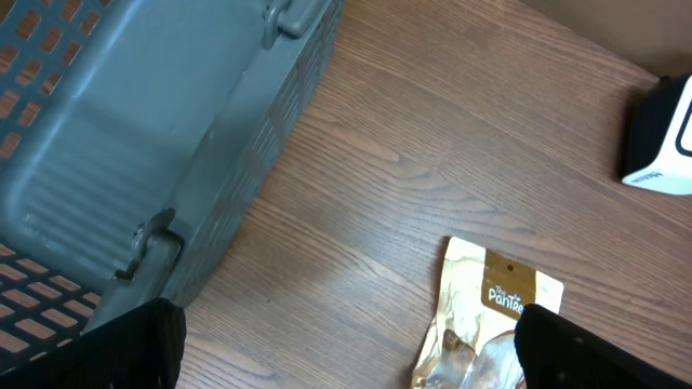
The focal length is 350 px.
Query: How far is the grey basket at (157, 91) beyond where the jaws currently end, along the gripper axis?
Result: 33.5 cm more.
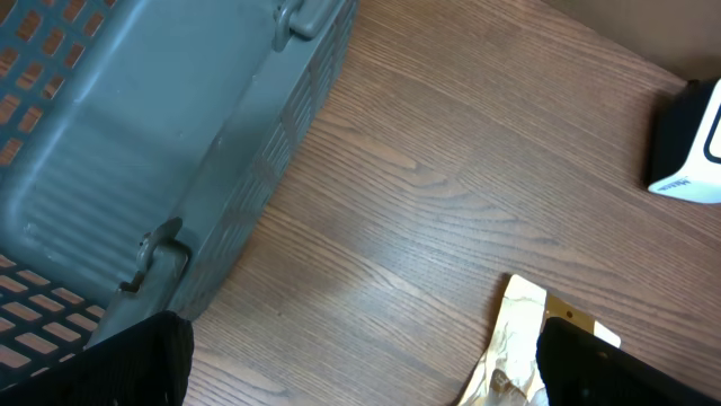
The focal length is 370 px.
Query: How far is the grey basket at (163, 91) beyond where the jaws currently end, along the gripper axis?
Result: 33.7 cm more.
